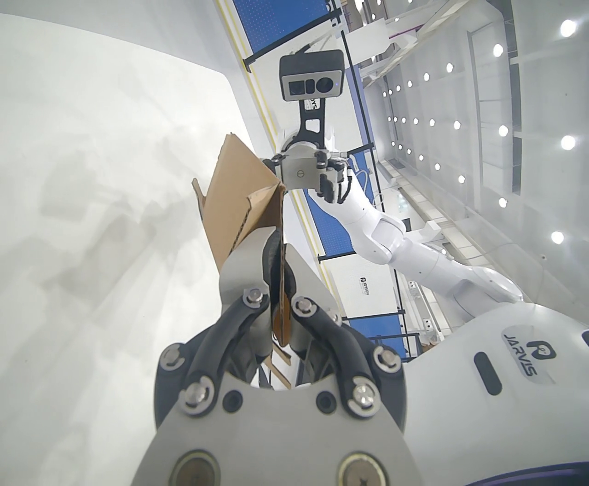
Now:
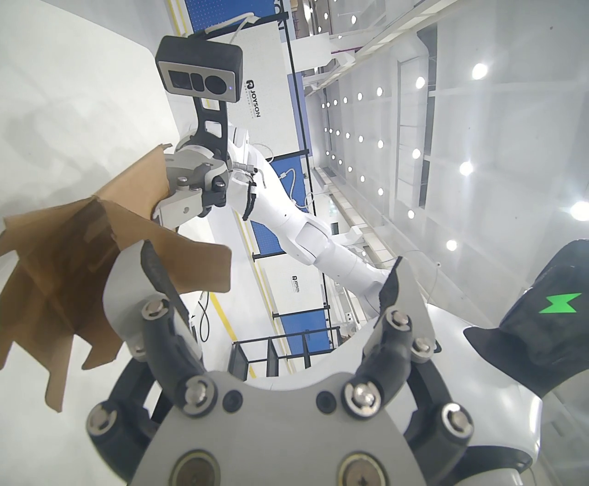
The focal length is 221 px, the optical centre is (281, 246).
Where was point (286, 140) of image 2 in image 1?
[348, 136]
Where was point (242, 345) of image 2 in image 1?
hidden
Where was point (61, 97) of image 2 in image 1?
[165, 127]
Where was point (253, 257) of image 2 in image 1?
[318, 258]
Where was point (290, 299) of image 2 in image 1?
[358, 302]
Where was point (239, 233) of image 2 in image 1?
[303, 234]
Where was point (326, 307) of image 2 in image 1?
[401, 312]
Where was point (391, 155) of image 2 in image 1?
[472, 136]
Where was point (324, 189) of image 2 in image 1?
[391, 183]
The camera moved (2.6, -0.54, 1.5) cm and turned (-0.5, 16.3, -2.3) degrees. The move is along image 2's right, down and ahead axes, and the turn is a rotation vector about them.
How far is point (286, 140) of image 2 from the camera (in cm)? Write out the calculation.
In image 1: (348, 136)
Lens distortion: small
With the camera's turn undone = (348, 136) rotated by (0.5, -16.3, 2.3) degrees = (287, 140)
Shift in x = 287 − 286 = 1 px, too small to triangulate
Depth by eye ≈ 265.9 cm
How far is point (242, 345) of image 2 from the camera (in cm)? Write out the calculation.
In image 1: hidden, so can't triangulate
Depth by eye ≈ 231.5 cm
